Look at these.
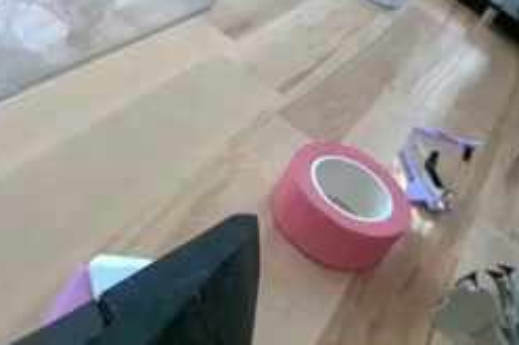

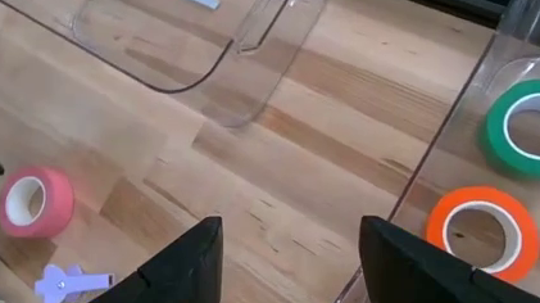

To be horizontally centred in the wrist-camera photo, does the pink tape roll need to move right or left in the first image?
left
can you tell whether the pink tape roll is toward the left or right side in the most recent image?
left
